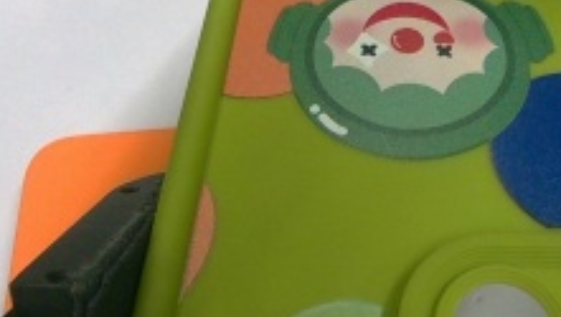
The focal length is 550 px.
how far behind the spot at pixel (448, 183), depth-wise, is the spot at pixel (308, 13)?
about 2.3 centimeters

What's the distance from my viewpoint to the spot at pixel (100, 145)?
about 19.6 centimeters

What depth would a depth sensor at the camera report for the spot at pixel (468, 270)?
about 7.2 centimeters

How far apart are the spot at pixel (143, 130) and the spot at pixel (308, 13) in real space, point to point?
about 11.0 centimeters

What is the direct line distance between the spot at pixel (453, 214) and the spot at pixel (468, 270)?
about 0.9 centimeters

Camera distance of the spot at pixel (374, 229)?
about 7.8 centimeters

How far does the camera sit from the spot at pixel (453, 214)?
about 7.8 centimeters

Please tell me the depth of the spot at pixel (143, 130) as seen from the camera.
about 19.8 centimeters

